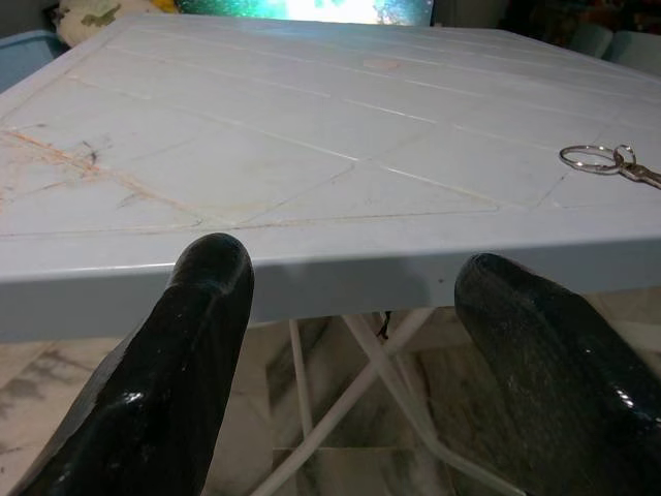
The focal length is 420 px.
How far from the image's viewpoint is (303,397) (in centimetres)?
85.8

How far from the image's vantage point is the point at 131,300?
20.3 cm

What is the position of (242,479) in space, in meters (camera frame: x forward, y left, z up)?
(0.825, 0.181, -0.459)

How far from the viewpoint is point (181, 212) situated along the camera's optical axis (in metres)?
0.241

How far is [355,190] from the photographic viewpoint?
0.270 m

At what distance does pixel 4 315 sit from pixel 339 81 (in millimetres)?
389

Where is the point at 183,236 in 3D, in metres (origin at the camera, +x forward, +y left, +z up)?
(0.219, 0.079, 0.006)

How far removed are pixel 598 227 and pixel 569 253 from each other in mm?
31

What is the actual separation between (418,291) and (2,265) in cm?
20.8

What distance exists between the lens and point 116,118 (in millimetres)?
347

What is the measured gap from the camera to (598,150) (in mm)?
342

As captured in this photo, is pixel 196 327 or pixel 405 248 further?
pixel 405 248

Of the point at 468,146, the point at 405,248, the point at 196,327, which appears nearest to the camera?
the point at 196,327

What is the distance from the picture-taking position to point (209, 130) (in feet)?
1.098

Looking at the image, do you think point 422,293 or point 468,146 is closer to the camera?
point 422,293

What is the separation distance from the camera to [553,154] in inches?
13.06

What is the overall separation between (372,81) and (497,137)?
187 millimetres
